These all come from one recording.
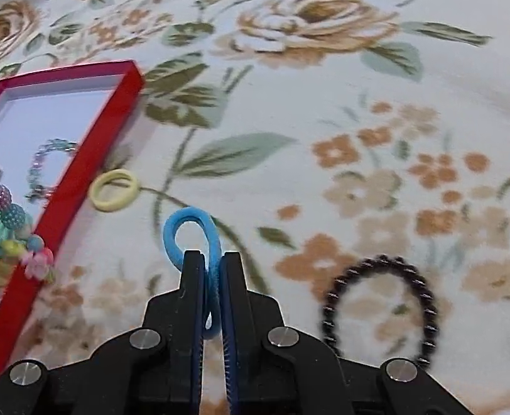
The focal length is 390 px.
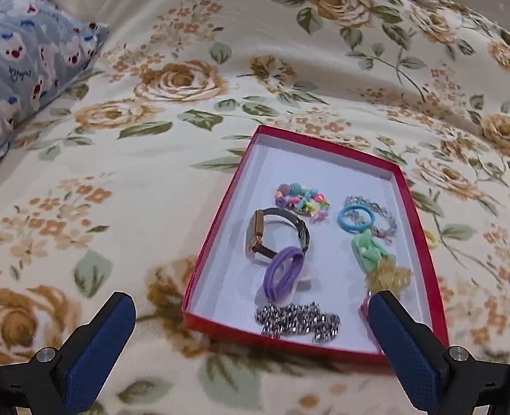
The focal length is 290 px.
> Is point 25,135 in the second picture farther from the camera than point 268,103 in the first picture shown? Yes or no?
Yes
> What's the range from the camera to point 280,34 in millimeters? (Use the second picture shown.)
524 mm
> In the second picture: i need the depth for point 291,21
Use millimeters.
513 mm
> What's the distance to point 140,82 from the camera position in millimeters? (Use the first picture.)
315 mm
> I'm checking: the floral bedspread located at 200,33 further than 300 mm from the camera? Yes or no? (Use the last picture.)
Yes
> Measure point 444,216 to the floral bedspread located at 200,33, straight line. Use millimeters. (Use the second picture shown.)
564 mm
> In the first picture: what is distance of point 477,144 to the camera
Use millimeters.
198 mm
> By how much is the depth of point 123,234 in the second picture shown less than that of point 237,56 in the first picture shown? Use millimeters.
41 mm
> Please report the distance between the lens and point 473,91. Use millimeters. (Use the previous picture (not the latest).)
216 mm
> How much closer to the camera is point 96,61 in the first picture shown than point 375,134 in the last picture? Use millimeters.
114 mm
